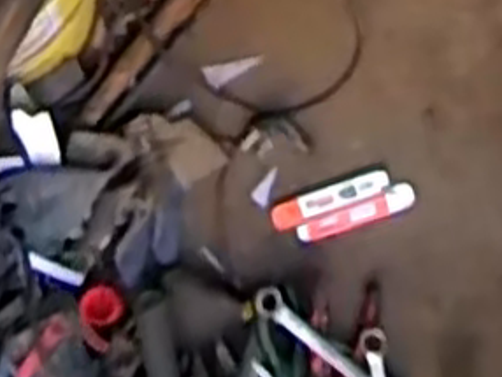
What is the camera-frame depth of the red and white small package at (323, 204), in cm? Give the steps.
Edges: (271, 221), (388, 174)
True size across the view: about 12.5 cm
Size in the image = sqrt((388 - 271)^2 + (221 - 174)^2) = 126 px
Focal length: about 1180 px
Distance from the camera = focal length * true size / size in the image = 1180 * 12.5 / 126 = 117.1 cm
